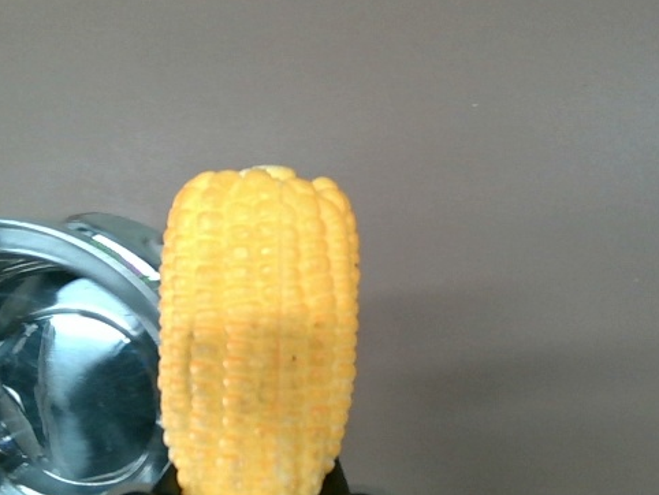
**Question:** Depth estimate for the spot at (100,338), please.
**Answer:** 33.7 centimetres

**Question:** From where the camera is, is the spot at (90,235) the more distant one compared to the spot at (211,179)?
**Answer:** yes

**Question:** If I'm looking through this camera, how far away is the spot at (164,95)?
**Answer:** 39.3 centimetres

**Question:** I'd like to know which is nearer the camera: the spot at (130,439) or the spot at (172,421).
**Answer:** the spot at (172,421)

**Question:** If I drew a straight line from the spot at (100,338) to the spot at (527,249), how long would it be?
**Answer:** 30.8 centimetres

